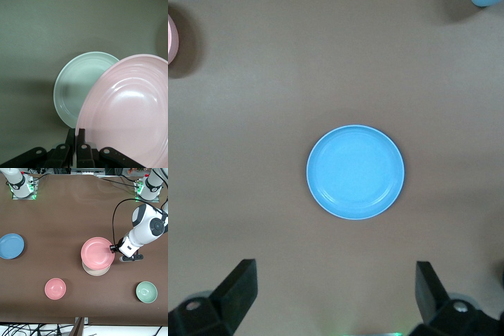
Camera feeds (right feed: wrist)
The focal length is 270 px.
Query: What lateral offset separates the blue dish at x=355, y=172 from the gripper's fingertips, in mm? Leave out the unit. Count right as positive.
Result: +12
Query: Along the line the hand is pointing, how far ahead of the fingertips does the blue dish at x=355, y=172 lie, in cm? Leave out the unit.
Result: 40.9
